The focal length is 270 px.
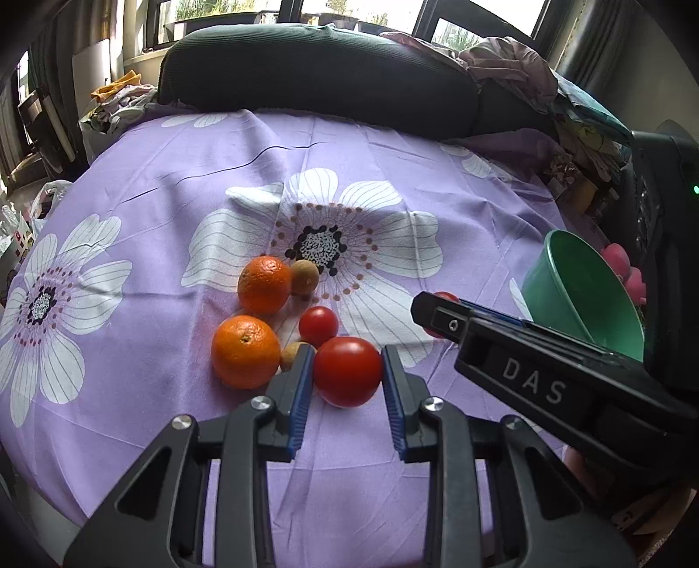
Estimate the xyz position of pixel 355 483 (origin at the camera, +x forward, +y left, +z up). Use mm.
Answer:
(132, -3, -120)

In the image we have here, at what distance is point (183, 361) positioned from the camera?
0.135m

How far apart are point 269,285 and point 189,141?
333mm

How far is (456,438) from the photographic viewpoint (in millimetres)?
61

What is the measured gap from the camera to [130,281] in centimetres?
17.9

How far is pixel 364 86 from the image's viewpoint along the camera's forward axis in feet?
1.453

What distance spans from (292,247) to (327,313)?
0.077 m

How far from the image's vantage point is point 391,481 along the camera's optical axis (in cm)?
13.5

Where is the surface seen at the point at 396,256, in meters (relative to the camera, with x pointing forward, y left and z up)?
(0.247, -0.042, 0.028)

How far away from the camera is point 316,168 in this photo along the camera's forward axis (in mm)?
303

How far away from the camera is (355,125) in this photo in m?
0.444

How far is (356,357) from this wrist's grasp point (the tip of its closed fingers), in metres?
0.018

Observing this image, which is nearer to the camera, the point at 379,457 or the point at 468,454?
the point at 468,454

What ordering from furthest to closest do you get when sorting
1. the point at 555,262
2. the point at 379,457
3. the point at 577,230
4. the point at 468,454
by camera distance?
the point at 577,230 > the point at 555,262 > the point at 379,457 > the point at 468,454

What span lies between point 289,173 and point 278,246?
10.1 cm

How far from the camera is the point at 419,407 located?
77 millimetres

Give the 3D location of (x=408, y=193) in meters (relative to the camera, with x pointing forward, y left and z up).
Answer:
(0.331, -0.075, 0.121)

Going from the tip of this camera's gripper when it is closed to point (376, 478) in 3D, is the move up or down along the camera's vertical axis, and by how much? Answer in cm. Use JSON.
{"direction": "down", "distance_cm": 8.6}

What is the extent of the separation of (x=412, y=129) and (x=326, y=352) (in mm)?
564

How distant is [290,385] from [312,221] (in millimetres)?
175

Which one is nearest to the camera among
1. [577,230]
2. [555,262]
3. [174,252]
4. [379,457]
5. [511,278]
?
[379,457]

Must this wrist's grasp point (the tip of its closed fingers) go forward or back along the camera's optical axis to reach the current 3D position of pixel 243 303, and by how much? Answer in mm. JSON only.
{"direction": "forward", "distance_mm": 49}

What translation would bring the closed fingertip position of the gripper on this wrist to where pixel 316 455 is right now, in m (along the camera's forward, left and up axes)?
(0.011, 0.021, -0.070)

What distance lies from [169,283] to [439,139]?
602 mm

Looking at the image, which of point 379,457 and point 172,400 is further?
point 379,457

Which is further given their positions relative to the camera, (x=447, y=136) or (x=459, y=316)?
(x=447, y=136)

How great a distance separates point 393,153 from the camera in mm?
403
